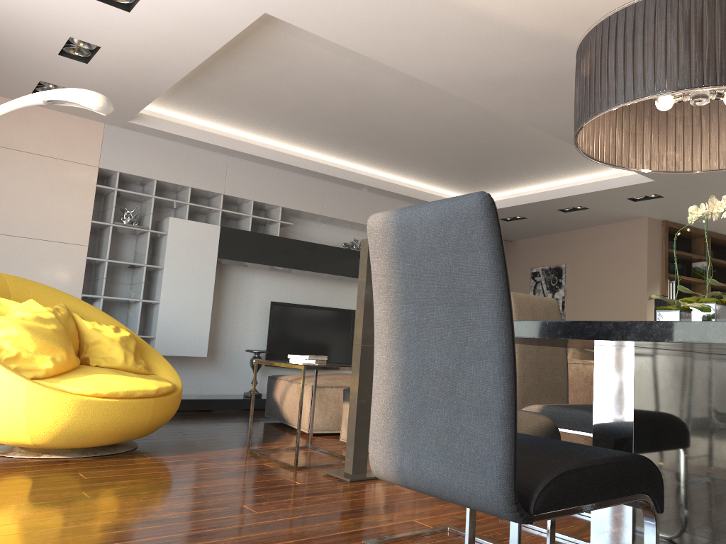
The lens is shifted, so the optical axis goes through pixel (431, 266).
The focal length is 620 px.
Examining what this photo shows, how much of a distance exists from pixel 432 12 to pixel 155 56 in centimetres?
197

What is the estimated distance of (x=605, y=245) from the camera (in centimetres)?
835

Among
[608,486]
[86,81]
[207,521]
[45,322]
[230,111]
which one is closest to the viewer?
[608,486]

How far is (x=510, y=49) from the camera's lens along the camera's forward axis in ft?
12.3

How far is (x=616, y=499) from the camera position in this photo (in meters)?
1.24

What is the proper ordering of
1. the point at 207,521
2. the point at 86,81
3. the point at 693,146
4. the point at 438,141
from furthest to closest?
the point at 438,141, the point at 86,81, the point at 207,521, the point at 693,146

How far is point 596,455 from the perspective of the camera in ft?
4.10

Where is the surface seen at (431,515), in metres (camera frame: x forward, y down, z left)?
(2.60, 1.04, 0.00)

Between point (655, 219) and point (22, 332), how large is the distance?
6.86 meters

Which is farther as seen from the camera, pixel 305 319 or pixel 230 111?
pixel 305 319

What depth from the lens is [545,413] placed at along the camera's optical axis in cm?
249

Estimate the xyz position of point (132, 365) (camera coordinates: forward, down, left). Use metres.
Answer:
(3.97, 0.63, 1.91)

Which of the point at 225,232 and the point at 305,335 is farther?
the point at 305,335

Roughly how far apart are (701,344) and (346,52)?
370cm

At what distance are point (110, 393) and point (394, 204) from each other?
15.4 feet

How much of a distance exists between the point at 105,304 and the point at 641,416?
5442mm

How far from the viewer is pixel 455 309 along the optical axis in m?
1.15

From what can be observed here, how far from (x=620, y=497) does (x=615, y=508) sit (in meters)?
0.37

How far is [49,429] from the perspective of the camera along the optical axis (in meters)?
3.09

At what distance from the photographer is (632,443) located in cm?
156

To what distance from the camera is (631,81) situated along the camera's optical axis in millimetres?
1776

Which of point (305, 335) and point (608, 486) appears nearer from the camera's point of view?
point (608, 486)

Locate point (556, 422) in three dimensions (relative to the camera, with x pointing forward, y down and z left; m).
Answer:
(2.45, 0.62, -0.49)
